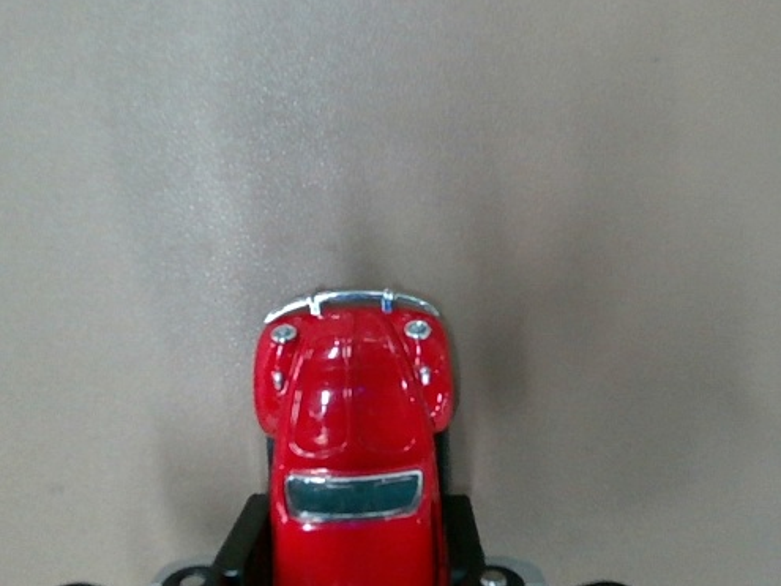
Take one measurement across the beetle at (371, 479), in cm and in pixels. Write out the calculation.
Real span ≈ 3.7 cm
Edges: (270, 479), (439, 479)
Span in the image = 439 - 270 = 169 px
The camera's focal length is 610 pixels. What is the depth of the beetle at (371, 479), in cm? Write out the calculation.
Depth = focal length * real span / span in the image = 610 * 3.7 / 169 = 13.4 cm
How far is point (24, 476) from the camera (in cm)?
15.5
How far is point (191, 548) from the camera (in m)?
0.16
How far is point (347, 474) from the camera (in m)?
0.13
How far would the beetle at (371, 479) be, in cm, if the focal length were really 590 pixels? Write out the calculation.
Depth = focal length * real span / span in the image = 590 * 3.7 / 169 = 12.9 cm
